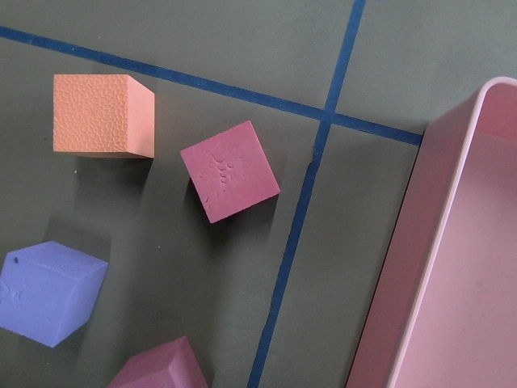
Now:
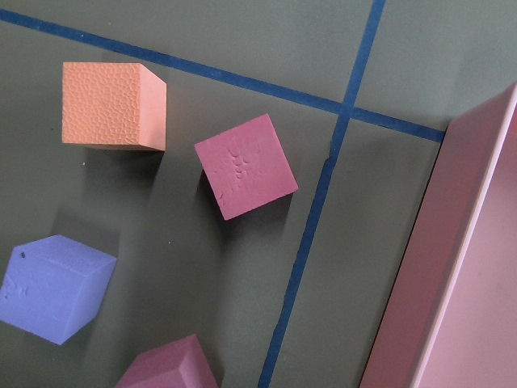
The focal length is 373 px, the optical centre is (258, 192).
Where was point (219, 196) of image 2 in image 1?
[204, 200]
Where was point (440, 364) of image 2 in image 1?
[424, 361]
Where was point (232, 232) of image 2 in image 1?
[219, 235]
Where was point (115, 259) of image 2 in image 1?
[106, 264]
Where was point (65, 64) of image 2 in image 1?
[55, 76]
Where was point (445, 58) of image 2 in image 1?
[421, 65]
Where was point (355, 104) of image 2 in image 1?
[336, 110]
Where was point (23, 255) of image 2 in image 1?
[16, 261]
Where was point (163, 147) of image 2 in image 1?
[152, 154]
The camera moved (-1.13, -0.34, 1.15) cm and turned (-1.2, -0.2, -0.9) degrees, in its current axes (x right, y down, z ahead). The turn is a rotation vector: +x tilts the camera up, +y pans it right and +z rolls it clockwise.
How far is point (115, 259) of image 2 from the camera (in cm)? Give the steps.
Same point in image 1: (106, 264)
Lens distortion: small
Corrected for the turn = (106, 264) rotated by (1.2, 0.2, 0.9) degrees = (107, 253)
Parallax in x = 107 - 115 = -8 px, too small to triangulate
Depth ~ 33.9 cm
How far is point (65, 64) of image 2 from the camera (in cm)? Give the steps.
Same point in image 1: (55, 76)
Lens distortion: small
Corrected for the turn = (55, 76) rotated by (1.2, 0.2, 0.9) degrees = (57, 64)
Parallax in x = 57 - 65 = -8 px, too small to triangulate
Depth ~ 27.5 cm
